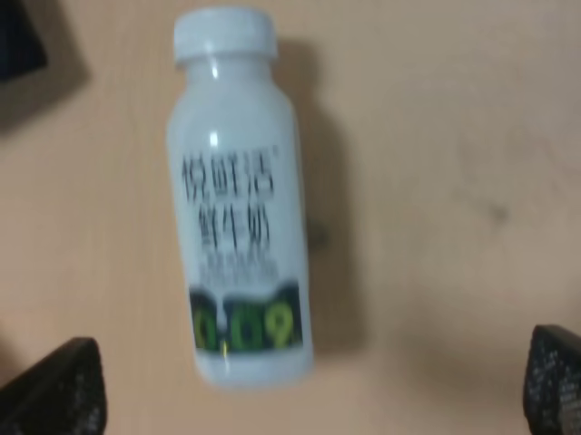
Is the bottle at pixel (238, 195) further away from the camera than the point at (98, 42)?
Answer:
no
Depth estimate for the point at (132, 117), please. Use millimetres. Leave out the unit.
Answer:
262
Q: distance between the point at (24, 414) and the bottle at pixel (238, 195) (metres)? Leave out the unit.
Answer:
0.128
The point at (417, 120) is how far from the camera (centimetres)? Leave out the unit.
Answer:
26.4
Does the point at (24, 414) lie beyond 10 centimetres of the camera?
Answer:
no
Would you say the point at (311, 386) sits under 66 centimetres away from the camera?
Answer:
yes
